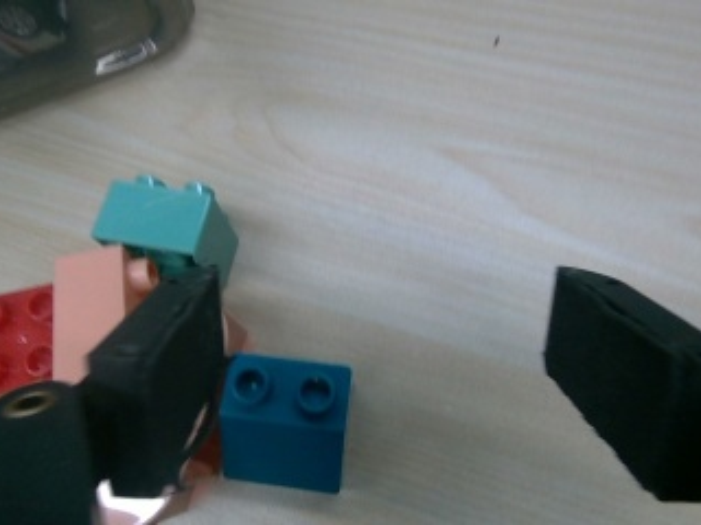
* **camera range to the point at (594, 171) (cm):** 17.1
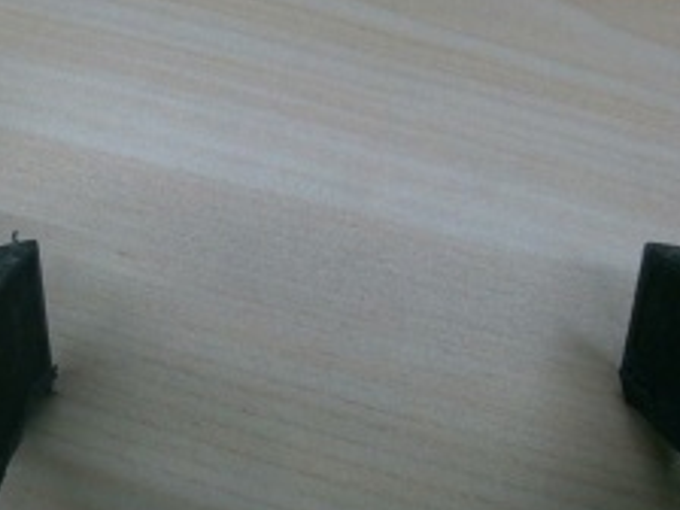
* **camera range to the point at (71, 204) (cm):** 11.1
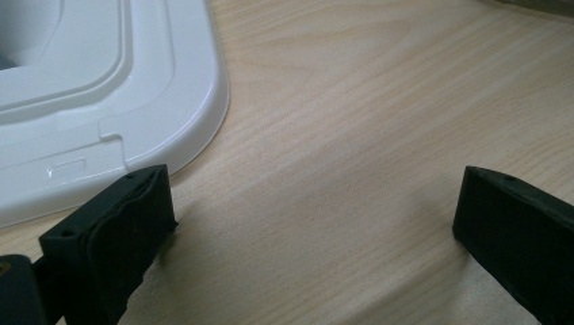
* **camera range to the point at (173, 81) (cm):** 11.0
